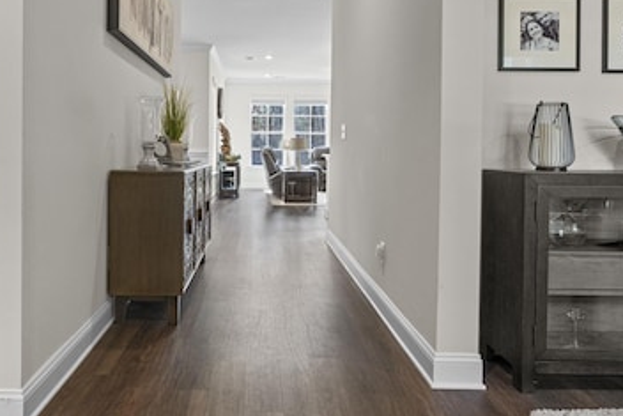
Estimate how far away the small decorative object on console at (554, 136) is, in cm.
235.7
